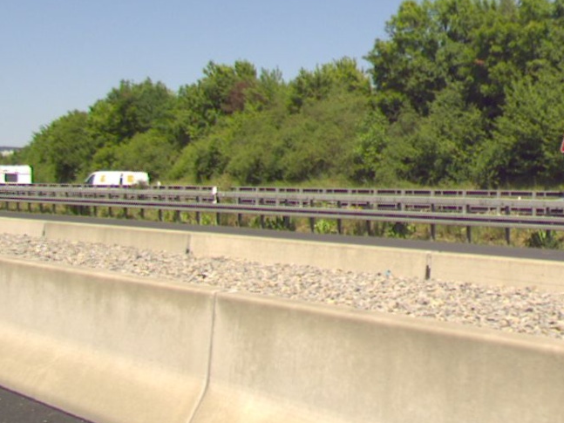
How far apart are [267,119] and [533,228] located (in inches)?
2310

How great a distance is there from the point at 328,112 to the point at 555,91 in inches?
1052

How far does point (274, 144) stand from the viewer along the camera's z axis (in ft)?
228

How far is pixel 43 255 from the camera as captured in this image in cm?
956

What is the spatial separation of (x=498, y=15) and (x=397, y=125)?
35.0ft

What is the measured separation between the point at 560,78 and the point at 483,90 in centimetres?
500

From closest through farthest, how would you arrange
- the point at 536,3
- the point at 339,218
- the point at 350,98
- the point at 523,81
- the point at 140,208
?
the point at 339,218, the point at 140,208, the point at 523,81, the point at 536,3, the point at 350,98

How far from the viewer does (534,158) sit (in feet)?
153

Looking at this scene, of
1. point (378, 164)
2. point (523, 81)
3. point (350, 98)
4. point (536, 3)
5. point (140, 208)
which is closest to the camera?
point (140, 208)

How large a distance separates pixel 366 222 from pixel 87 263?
17.8 metres

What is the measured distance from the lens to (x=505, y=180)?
49179mm

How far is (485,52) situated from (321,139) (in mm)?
18299

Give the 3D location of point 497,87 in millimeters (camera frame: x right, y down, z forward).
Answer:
(13430, -7497, 52762)

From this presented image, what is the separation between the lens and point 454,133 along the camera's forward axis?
173 ft

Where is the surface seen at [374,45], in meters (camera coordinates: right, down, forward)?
(7.15, -12.42, 66.61)

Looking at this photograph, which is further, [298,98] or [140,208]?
[298,98]

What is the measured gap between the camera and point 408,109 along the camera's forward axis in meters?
60.4

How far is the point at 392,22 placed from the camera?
202 feet

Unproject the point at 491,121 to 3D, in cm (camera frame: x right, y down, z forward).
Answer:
(1295, -536, 5257)

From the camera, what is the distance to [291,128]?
235 feet

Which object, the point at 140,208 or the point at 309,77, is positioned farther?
the point at 309,77

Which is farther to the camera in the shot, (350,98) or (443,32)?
(350,98)

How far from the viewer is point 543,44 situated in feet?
163
